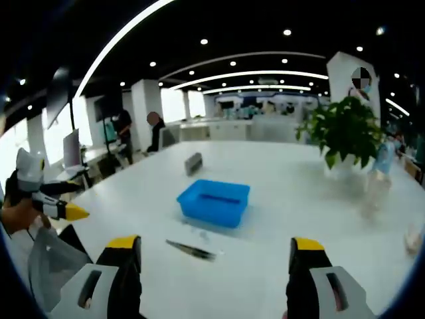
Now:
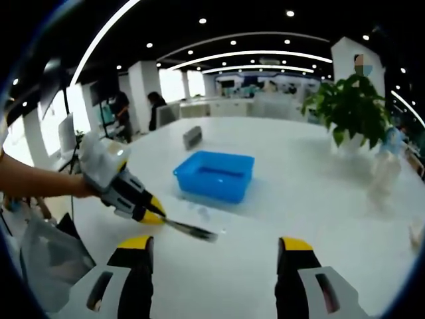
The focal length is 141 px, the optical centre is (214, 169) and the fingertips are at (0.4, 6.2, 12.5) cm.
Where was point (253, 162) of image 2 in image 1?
[249, 190]
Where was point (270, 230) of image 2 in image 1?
[266, 250]
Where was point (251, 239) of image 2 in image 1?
[247, 259]
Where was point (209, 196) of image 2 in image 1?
[209, 221]
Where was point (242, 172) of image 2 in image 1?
[239, 199]
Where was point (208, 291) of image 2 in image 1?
[208, 302]
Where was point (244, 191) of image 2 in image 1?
[240, 216]
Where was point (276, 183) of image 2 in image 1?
[270, 208]
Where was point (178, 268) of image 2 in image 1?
[181, 283]
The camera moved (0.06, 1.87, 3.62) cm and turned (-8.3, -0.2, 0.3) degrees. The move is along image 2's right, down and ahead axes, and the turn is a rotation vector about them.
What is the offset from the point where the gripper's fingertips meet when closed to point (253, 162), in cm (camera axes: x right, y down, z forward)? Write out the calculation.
Same point in image 1: (249, 190)
Lens distortion: small
Corrected for the turn = (249, 190) rotated by (8.3, 0.2, -0.3) degrees = (249, 169)
Disparity in y = 169 - 162 = 7 px, too small to triangulate
Estimated depth ≈ 32.1 cm
Right of the camera ≈ 9.1 cm
Down from the camera ≈ -1.8 cm
Offset = (right, down, depth) - fingertips = (9.1, -1.8, 32.1) - (0.4, 6.2, 12.5) = (8.7, -8.0, 19.6) cm
Would closing now pinch that exact spot? no
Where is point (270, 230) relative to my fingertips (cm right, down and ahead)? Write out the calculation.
Same point in image 1: (266, 250)
Lens distortion: too large to triangulate
Estimated depth ≈ 21.8 cm
Right of the camera ≈ 9.9 cm
Down from the camera ≈ 10.7 cm
Offset = (right, down, depth) - fingertips = (9.9, 10.7, 21.8) - (0.4, 6.2, 12.5) = (9.5, 4.5, 9.3) cm
Would closing now pinch that exact spot? no
